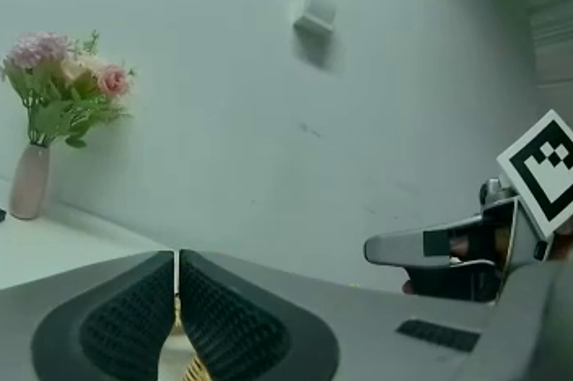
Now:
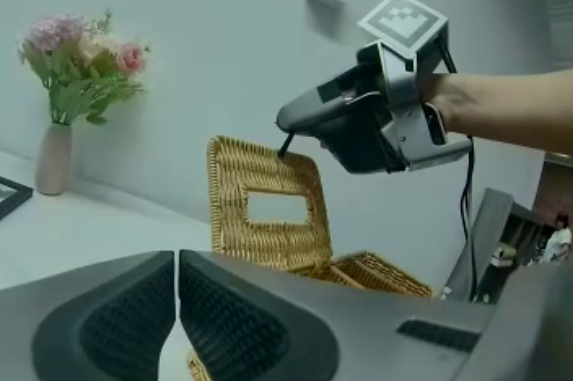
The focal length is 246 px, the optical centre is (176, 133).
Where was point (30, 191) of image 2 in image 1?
[2, 213]
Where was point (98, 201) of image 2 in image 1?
[73, 227]
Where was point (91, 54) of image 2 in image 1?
[73, 75]
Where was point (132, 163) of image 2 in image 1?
[111, 189]
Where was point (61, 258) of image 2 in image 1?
hidden
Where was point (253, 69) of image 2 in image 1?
[238, 97]
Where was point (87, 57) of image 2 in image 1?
[68, 78]
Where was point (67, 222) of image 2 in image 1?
[38, 249]
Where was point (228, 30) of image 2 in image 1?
[215, 57]
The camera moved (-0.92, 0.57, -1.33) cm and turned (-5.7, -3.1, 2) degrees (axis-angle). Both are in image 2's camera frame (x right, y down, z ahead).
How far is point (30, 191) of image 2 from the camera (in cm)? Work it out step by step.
Same point in image 1: (2, 213)
Lens distortion: too large to triangulate
Depth by eye ≈ 38.0 cm
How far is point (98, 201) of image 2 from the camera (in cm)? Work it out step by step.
Same point in image 1: (73, 227)
Lens distortion: too large to triangulate
Depth by eye ≈ 45.8 cm
